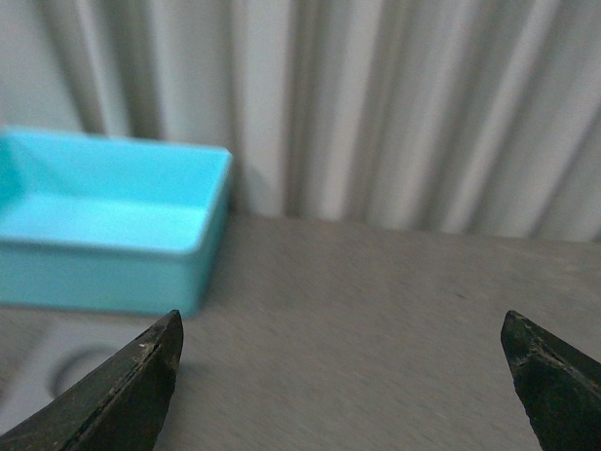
closer one (the surface at (450, 342), the surface at (349, 384)): surface at (349, 384)
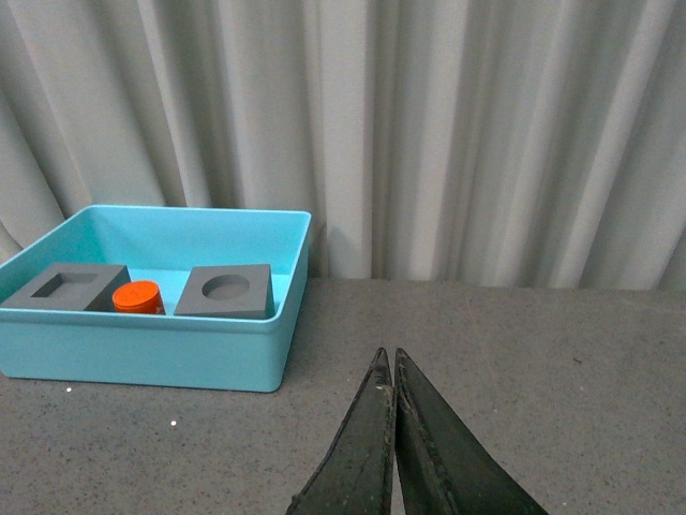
closer one (the surface at (452, 112), the surface at (494, 408)): surface at (494, 408)
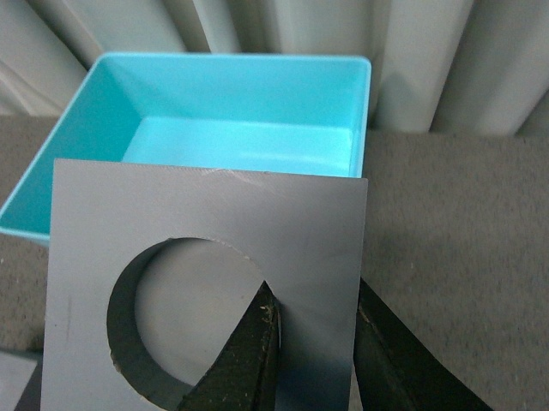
closer one (the surface at (220, 333), the surface at (503, 346)): surface at (220, 333)
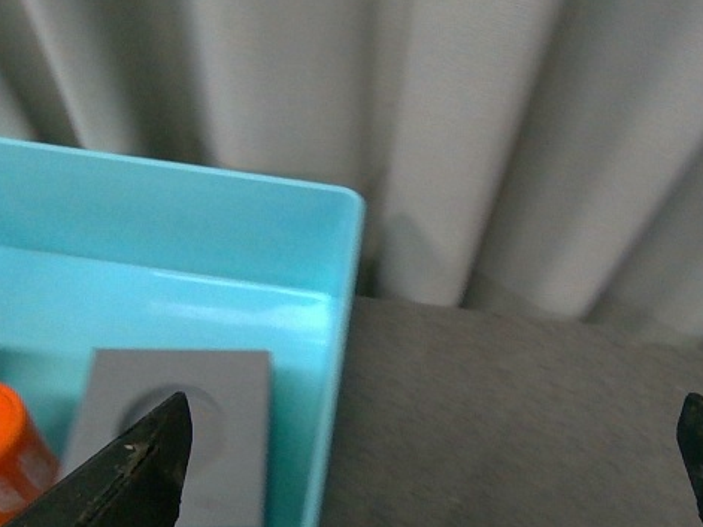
closer one (the surface at (224, 368), the surface at (375, 188)): surface at (224, 368)
